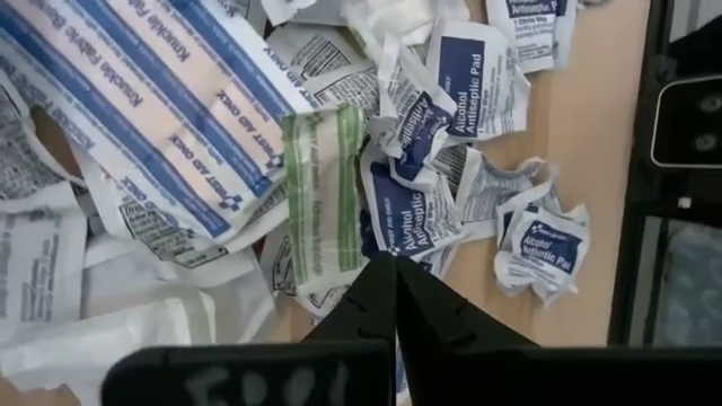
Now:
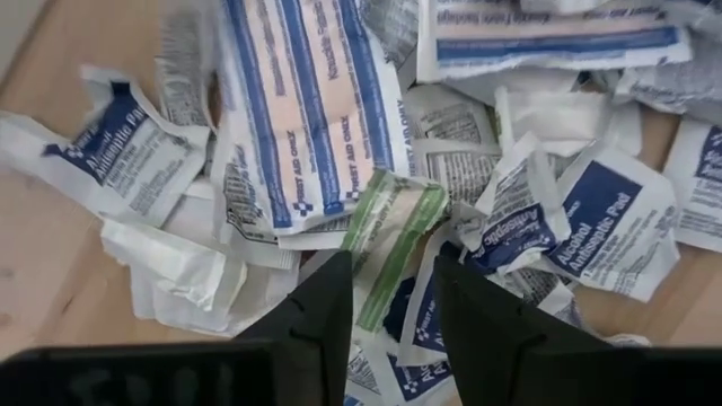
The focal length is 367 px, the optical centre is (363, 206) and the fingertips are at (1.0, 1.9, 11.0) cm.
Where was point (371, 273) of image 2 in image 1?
[331, 220]
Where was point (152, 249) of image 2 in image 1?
[87, 345]
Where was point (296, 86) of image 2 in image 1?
[149, 86]
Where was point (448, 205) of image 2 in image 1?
[364, 119]
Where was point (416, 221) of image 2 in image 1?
[347, 145]
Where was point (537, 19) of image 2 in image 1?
out of view
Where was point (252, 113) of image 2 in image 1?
[117, 139]
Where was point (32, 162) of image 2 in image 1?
out of view
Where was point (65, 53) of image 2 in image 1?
out of view
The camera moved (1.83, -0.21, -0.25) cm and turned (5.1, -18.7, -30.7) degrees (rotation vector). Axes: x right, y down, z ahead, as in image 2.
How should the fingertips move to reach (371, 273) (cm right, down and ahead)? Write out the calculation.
Match in image 1: (331, 220)
Lens distortion: small
Without the rotation = (331, 220) rotated by (-5.1, 18.7, 30.7) degrees = (435, 266)
Parallax in x = 435 − 371 = 64 px
Pixels from centre = 435 − 363 = 72 px
Depth = (focal length × move right − pixels from centre × move ahead) ÷ parallax = (367 × 1.83 − 72 × (-0.25)) ÷ 64 = (671.61 − (-18)) ÷ 64 = 689.61 ÷ 64 = 10.8 cm
Right of the camera = (x − centre x) × depth ÷ focal length = (371 − 363) × 10.8 ÷ 367 = 0.2 cm
Down from the camera = (y − centre y) × depth ÷ focal length = (273 − 206) × 10.8 ÷ 367 = 2.0 cm
From the fingertips = (right, down, depth) − fingertips = (0.2, 2.0, 10.8) − (1.0, 1.9, 11.0) = (-0.8, 0.1, -0.2) cm
Between the fingers? yes
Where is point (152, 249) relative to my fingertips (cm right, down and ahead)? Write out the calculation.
Match in image 1: (87, 345)
Lens distortion: small
Without the rotation = (87, 345) rotated by (-5.1, 18.7, 30.7) degrees = (202, 245)
Parallax in x = 202 − 152 = 50 px
Pixels from centre = 202 − 363 = -161 px
Depth = (focal length × move right − pixels from centre × move ahead) ÷ parallax = (367 × 1.83 − (-161) × (-0.25)) ÷ 50 = (671.61 − 40.25) ÷ 50 = 631.36 ÷ 50 = 12.6 cm
Right of the camera = (x − centre x) × depth ÷ focal length = (152 − 363) × 12.6 ÷ 367 = -7.2 cm
Down from the camera = (y − centre y) × depth ÷ focal length = (249 − 206) × 12.6 ÷ 367 = 1.5 cm
From the fingertips = (right, down, depth) − fingertips = (-7.2, 1.5, 12.6) − (1.0, 1.9, 11.0) = (-8.2, -0.4, 1.6) cm
Between the fingers? no
